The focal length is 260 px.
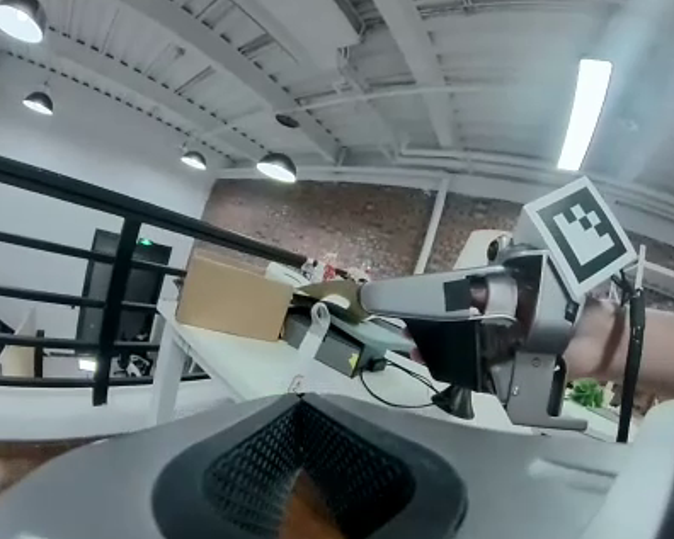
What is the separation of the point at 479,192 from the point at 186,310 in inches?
136.39

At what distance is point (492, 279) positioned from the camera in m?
0.161

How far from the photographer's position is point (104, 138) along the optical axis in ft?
11.505

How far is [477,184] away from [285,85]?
2704mm

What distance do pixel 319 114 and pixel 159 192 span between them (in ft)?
13.223

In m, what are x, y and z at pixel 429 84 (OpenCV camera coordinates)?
(0.846, -1.584, 1.926)

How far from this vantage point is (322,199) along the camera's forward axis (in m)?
4.200

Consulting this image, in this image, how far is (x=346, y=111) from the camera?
308.9 cm

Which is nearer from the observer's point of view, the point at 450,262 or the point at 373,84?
the point at 373,84

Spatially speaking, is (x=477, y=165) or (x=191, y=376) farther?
(x=477, y=165)

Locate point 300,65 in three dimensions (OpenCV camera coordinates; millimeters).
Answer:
(-330, -2265, 2387)

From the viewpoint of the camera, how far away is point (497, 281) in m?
0.160

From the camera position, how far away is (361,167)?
3.785 meters

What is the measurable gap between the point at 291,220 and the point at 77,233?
4466mm

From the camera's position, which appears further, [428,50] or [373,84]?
[373,84]

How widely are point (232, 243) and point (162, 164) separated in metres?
5.398

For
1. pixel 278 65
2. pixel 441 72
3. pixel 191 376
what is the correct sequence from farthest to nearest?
pixel 278 65 > pixel 441 72 > pixel 191 376

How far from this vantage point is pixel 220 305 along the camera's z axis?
1.534 feet

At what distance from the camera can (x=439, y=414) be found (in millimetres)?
454

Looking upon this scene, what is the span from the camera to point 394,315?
0.181 meters

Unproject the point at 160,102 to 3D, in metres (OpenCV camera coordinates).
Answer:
(-2.719, -2.731, 3.086)

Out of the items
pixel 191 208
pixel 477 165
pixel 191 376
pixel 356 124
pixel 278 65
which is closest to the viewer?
pixel 191 376

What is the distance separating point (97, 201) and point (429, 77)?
2469mm
